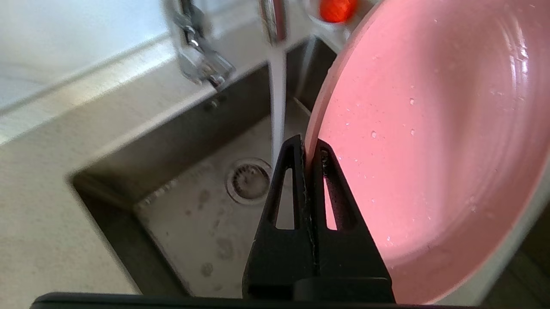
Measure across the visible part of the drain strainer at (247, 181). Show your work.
Physical size: about 11.1 cm
Edges: (243, 204), (252, 158)
Apparent size = sqrt((252 - 243)^2 + (204 - 158)^2) = 47 px
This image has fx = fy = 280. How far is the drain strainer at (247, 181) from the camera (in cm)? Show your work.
Depth = focal length * physical size / apparent size = 280 * 11.1 / 47 = 66.1 cm
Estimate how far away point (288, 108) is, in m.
0.745
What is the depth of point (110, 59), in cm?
43.2
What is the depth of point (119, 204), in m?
0.539
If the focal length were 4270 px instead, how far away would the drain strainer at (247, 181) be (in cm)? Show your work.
Depth = focal length * physical size / apparent size = 4270 * 11.1 / 47 = 1008.4 cm
